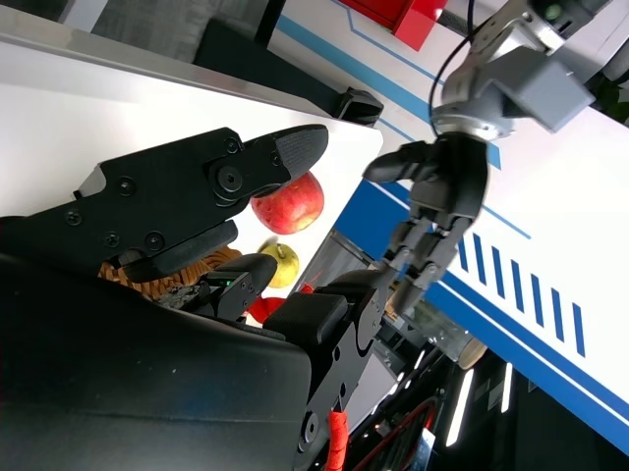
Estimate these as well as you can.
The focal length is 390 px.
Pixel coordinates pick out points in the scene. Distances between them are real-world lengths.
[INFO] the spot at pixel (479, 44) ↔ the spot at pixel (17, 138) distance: 35.8 cm
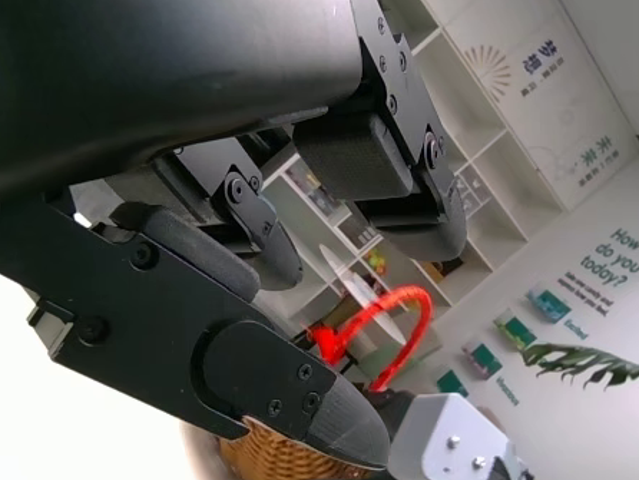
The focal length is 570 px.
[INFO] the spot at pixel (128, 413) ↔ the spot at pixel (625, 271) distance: 343.7 cm
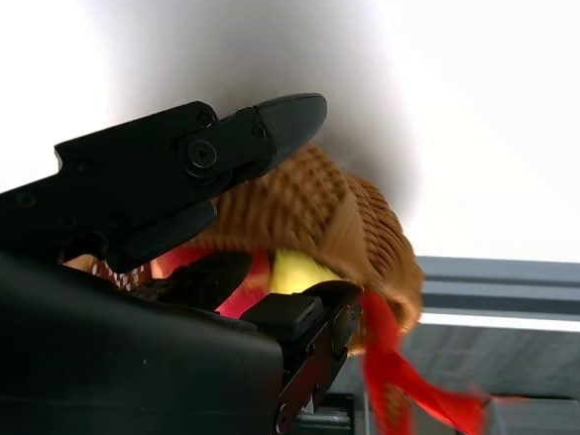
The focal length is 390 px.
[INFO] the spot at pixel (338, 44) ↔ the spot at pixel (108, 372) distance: 18.5 cm
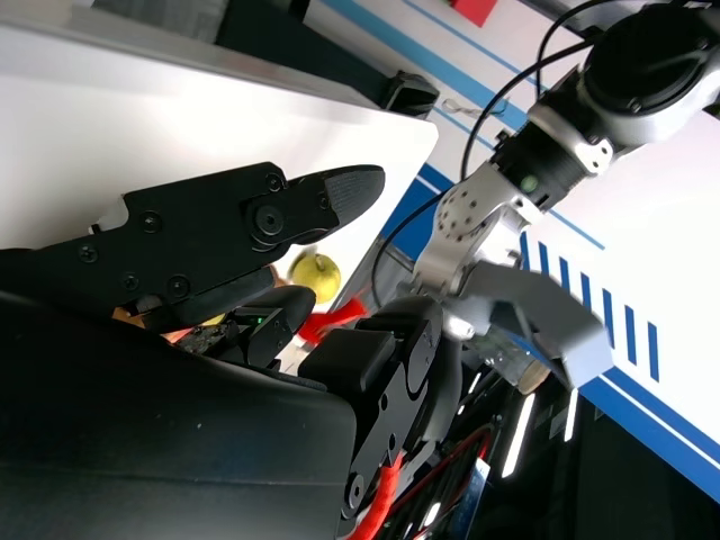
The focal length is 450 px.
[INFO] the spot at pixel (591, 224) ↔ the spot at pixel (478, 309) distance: 87.5 cm
